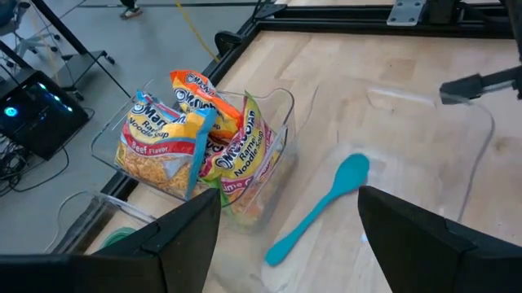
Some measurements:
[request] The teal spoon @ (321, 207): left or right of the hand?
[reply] Right
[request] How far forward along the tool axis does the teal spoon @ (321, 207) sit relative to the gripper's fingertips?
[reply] Approximately 19.4 centimeters
